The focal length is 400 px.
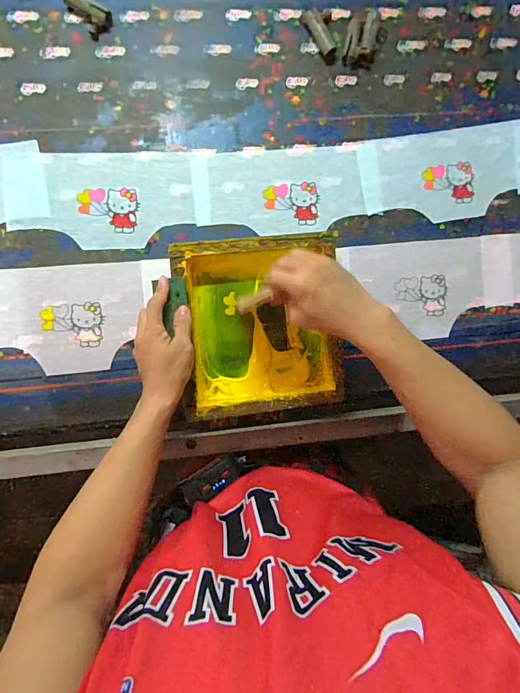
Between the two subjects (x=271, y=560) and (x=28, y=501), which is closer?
(x=271, y=560)

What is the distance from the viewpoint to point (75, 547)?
1.277 ft

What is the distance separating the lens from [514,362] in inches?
23.36

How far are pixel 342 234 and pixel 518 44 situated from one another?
41.0 cm

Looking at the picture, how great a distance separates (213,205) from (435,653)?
1.805 feet

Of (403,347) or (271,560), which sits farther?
(403,347)

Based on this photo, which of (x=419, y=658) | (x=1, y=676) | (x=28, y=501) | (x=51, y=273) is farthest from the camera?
(x=28, y=501)

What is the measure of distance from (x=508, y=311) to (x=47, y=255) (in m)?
0.704

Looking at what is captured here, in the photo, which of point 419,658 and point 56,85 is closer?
point 419,658

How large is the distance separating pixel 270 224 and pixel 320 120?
0.588 ft

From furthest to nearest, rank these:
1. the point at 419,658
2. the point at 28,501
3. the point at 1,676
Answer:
the point at 28,501 → the point at 1,676 → the point at 419,658

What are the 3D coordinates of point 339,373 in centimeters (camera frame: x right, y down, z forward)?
(11.5, 4.0, 57.1)

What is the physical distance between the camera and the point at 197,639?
0.266 metres

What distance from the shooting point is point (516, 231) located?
24.57 inches

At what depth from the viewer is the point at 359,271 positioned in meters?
0.599

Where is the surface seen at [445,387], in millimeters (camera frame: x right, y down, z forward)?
(196, 43, 417)

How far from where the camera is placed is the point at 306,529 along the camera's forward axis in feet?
1.353

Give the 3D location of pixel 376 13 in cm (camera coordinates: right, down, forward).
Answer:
(17.3, -49.5, 58.9)

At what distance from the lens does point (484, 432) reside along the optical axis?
15.73 inches

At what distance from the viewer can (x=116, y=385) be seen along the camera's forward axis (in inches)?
23.21

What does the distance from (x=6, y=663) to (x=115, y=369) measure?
34.4 centimetres

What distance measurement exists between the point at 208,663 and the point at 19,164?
2.031 feet

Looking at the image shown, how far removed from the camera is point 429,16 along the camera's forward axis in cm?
60.9
